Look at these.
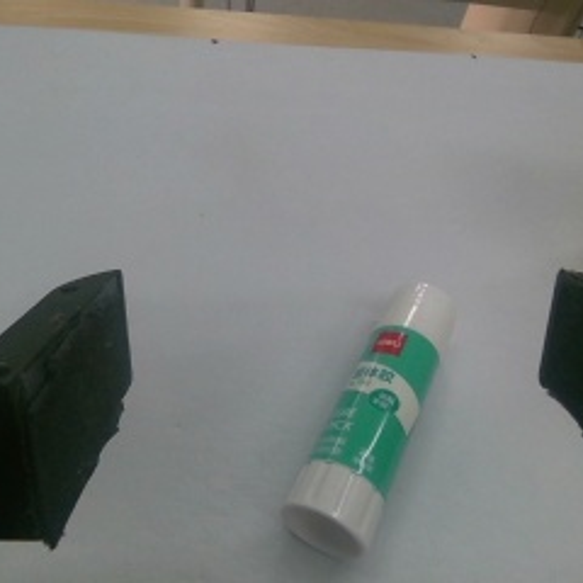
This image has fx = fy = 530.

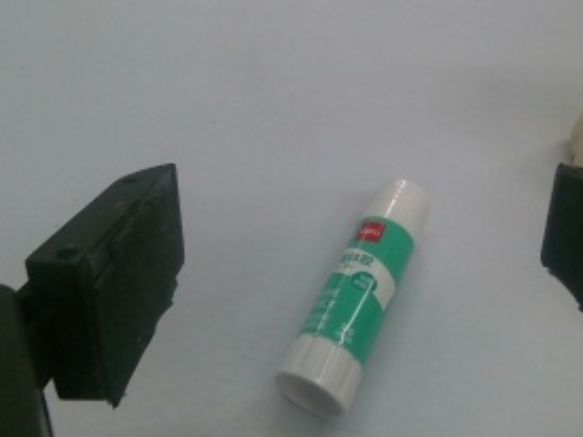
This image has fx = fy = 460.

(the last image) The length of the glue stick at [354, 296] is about 9.7 centimetres.
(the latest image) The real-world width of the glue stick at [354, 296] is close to 2.3 centimetres.
